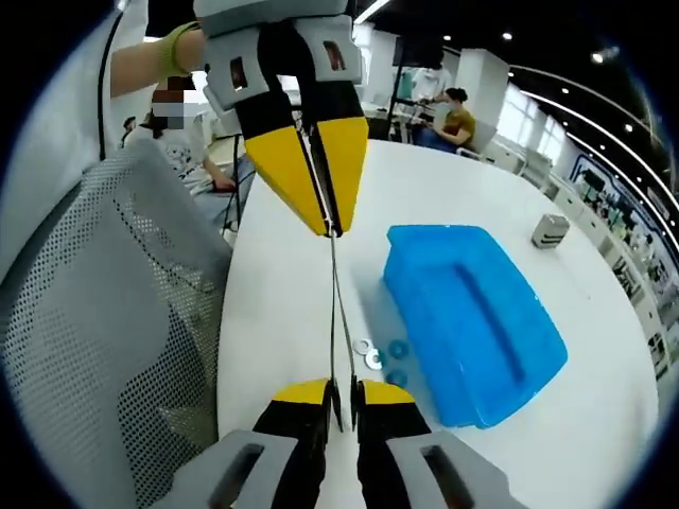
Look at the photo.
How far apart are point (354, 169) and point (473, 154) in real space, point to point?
2.132 metres

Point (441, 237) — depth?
0.199 metres

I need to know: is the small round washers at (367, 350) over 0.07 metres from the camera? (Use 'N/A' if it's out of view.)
yes

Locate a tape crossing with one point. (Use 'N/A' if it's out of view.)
N/A

